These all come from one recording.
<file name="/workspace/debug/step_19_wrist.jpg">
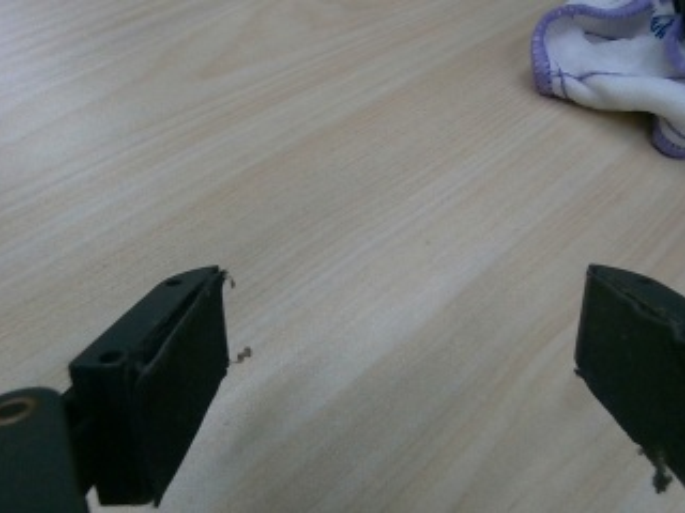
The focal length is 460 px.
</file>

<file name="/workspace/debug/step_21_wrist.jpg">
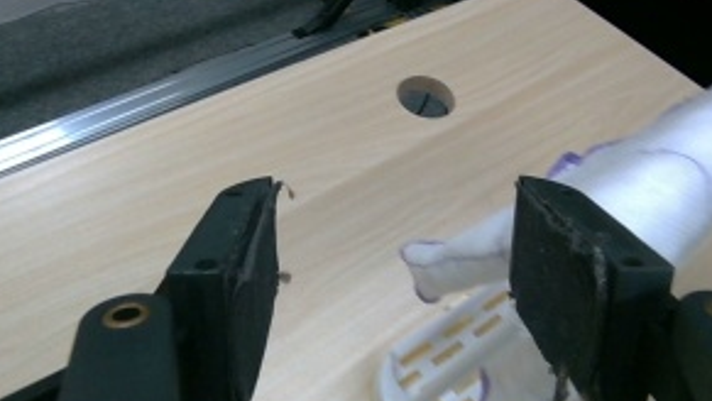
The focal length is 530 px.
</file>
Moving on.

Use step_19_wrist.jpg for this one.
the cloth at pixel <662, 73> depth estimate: 17.4 cm
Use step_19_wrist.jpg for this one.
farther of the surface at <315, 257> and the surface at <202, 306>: the surface at <315, 257>
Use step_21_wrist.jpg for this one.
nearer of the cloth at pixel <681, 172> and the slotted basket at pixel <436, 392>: the cloth
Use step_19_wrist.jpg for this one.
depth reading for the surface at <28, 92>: 17.4 cm
